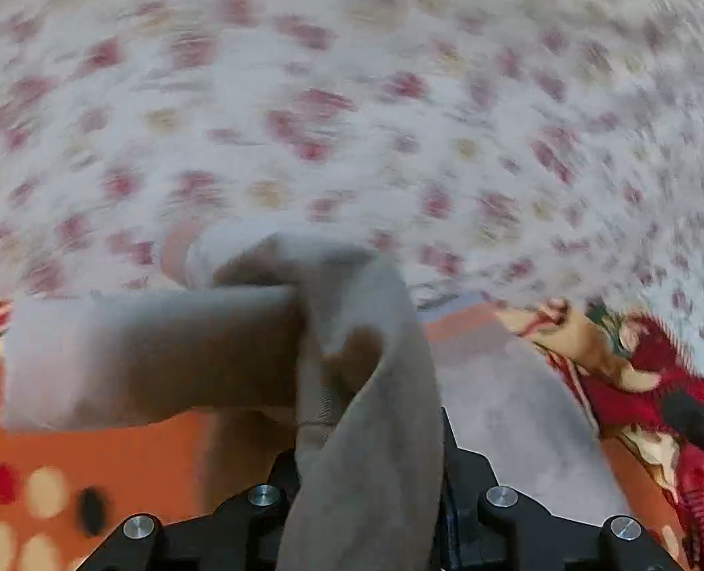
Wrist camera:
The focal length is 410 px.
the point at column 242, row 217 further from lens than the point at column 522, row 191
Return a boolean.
False
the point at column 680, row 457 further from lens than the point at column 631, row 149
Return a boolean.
False
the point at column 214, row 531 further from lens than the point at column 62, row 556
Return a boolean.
False
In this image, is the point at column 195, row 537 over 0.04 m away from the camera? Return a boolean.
True
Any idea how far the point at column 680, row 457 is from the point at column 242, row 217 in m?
0.473
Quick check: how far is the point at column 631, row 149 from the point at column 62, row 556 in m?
0.657
